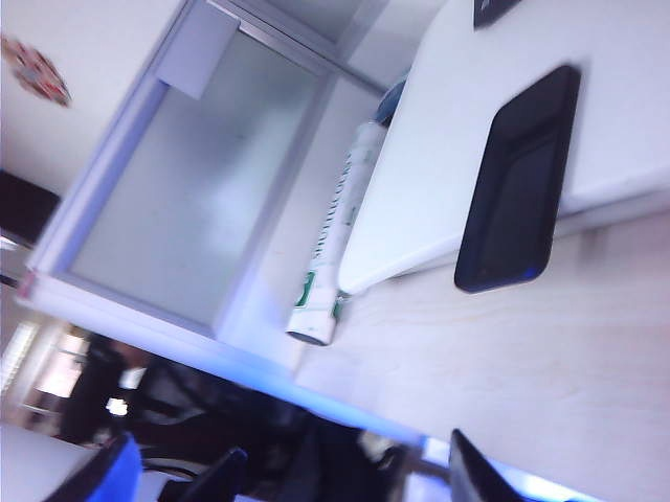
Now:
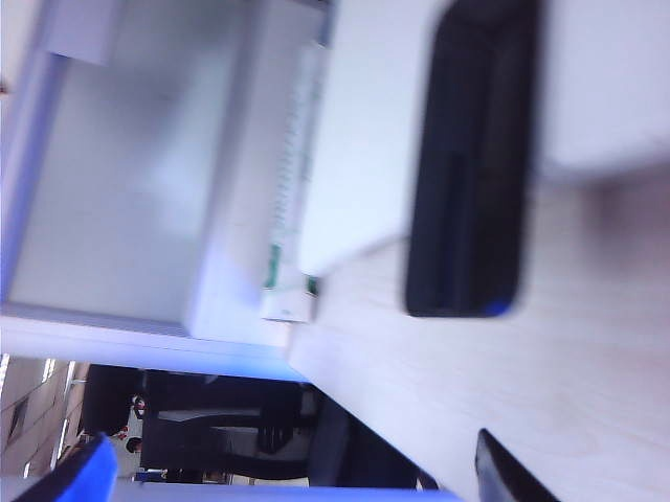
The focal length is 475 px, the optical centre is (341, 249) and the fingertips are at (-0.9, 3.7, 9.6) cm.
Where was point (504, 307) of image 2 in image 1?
[536, 275]
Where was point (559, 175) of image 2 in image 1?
[579, 204]
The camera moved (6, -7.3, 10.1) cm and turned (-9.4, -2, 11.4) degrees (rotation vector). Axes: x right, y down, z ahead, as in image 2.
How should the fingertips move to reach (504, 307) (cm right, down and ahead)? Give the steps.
Same point in image 1: (536, 275)
Lens distortion: small
With the camera's turn undone = (536, 275) rotated by (9.4, 2, -11.4) degrees = (551, 155)
Disparity in y = 155 - 307 = -152 px
Pixels from centre = 155 - 249 = -94 px
Depth = (focal length × move down - pixels from centre × move ahead) / disparity = (475 × (-7.3) - (-94) × 10.1) / (-152) = (-3467.5 - (-949.4)) / (-152) = -2518.1 / (-152) = 16.6 cm
Right of the camera = (x - centre x) × depth / focal length = (504 - 341) × 16.6 / 475 = 5.7 cm
Down from the camera = (y - centre y) × depth / focal length = (307 - 249) × 16.6 / 475 = 2.0 cm
From the fingertips = (right, down, depth) - fingertips = (5.7, 2.0, 16.6) - (-0.9, 3.7, 9.6) = (6.6, -1.7, 7.0) cm
Would closing now pinch that exact spot? no
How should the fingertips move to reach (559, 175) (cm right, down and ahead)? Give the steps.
Same point in image 1: (579, 204)
Lens distortion: small
With the camera's turn undone = (579, 204) rotated by (9.4, 2, -11.4) degrees = (587, 71)
Disparity in y = 71 - 175 = -104 px
Pixels from centre = 71 - 249 = -178 px
Depth = (focal length × move down - pixels from centre × move ahead) / disparity = (475 × (-7.3) - (-178) × 10.1) / (-104) = (-3467.5 - (-1797.8)) / (-104) = -1669.7 / (-104) = 16.1 cm
Right of the camera = (x - centre x) × depth / focal length = (559 - 341) × 16.1 / 475 = 7.4 cm
Down from the camera = (y - centre y) × depth / focal length = (175 - 249) × 16.1 / 475 = -2.5 cm
From the fingertips = (right, down, depth) - fingertips = (7.4, -2.5, 16.1) - (-0.9, 3.7, 9.6) = (8.3, -6.2, 6.5) cm
Would closing now pinch that exact spot? no
